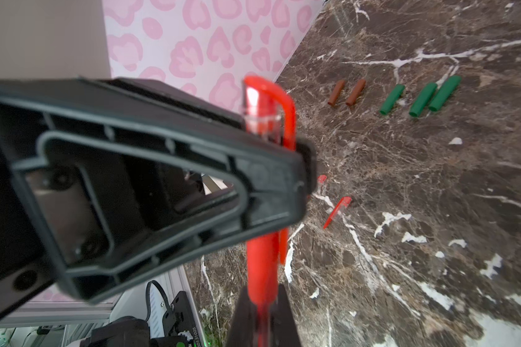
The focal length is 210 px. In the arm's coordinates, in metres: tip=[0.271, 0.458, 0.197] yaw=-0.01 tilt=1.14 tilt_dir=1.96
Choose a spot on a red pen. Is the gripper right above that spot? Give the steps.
Red pen: at (260, 265)
Spot straight below the gripper: (257, 280)
Offset right in the picture ~ 0.020 m
Offset up in the picture ~ 0.003 m
Picture right, in the arm's axes = (cos(yaw), sin(yaw)) = (cos(-0.01), sin(-0.01)) = (1.000, -0.010)
Picture up, in the arm's axes = (-sin(yaw), cos(yaw)) = (0.010, 1.000)
Move = offset right * picture right + offset up * picture up = 0.020 * (1.000, -0.010) + 0.003 * (0.010, 1.000) = (0.020, 0.003) m
Goal = tip + move = (0.271, 0.458) + (0.020, 0.003) = (0.291, 0.461) m
Length of the move = sqrt(0.020**2 + 0.003**2) = 0.02022 m
Lined up (within 0.02 m)? 0.02022 >= 0.02, so no
